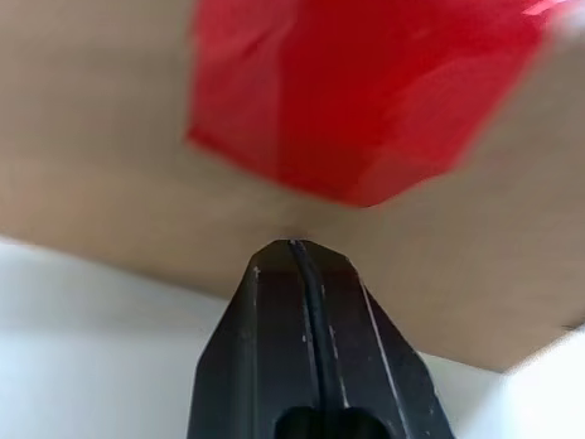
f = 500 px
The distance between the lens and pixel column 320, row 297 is 69 millimetres.
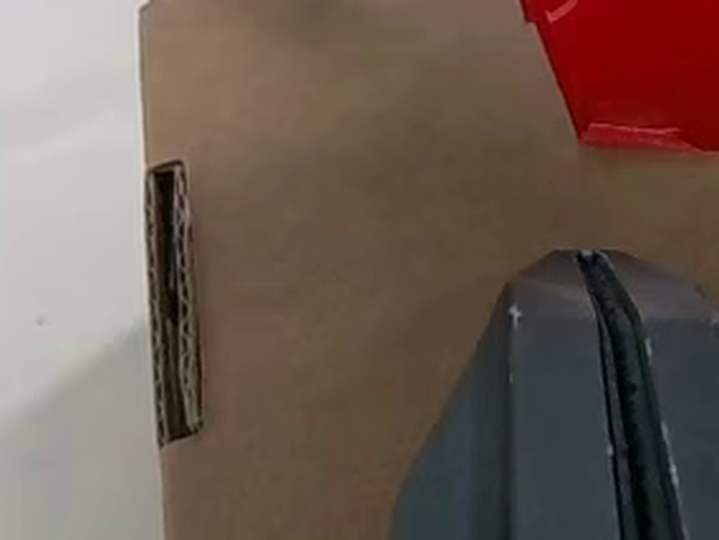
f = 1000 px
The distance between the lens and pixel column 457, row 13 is 126 millimetres.
